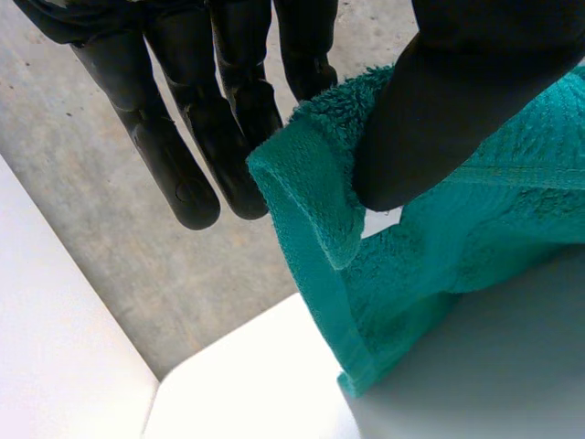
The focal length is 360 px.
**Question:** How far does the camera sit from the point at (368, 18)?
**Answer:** 66.7 cm

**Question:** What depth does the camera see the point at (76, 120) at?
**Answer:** 59.3 cm

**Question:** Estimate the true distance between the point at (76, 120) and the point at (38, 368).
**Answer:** 39.2 cm

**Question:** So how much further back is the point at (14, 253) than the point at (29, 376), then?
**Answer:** 8.9 cm

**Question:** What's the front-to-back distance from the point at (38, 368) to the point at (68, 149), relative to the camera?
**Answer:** 19.2 cm

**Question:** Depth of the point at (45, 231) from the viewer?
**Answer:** 57.1 cm

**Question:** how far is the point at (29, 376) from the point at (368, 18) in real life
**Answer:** 75.0 cm

